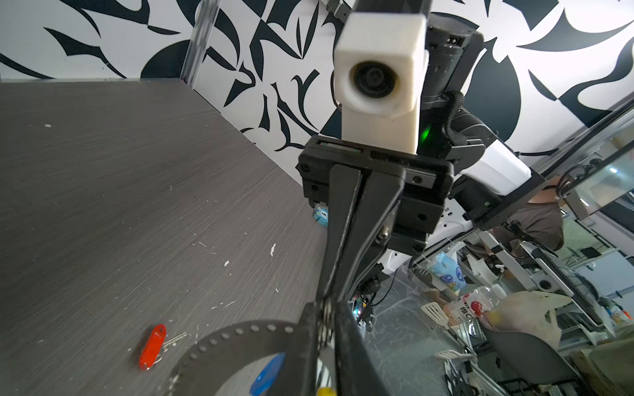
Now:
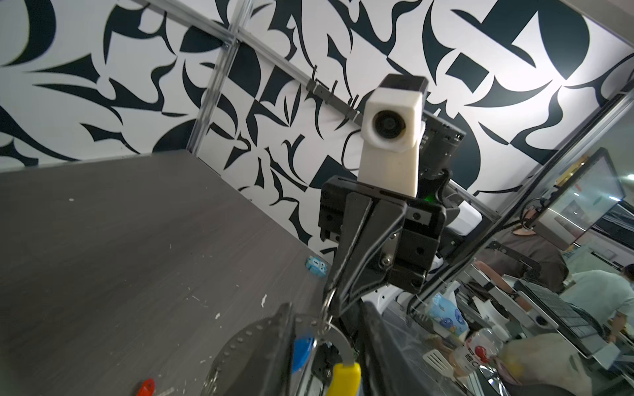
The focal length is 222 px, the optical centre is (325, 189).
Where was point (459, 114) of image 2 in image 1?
[507, 57]
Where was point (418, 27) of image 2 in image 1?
out of view
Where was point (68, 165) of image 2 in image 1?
[39, 83]
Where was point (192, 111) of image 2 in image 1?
[185, 29]
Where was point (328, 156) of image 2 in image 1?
hidden
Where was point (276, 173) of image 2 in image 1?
[283, 115]
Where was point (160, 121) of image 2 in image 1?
[147, 37]
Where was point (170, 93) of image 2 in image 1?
[156, 3]
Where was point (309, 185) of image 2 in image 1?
[320, 131]
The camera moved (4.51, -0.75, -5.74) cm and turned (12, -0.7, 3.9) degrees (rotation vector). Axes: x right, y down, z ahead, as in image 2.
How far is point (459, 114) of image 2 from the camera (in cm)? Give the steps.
Same point in image 1: (507, 57)
Lens distortion: small, but non-square pixels can throw off triangulation
Depth by eye ~ 65.3 cm
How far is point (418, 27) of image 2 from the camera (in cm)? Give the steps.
Same point in image 1: out of view, so can't triangulate
Depth by eye ~ 62.8 cm
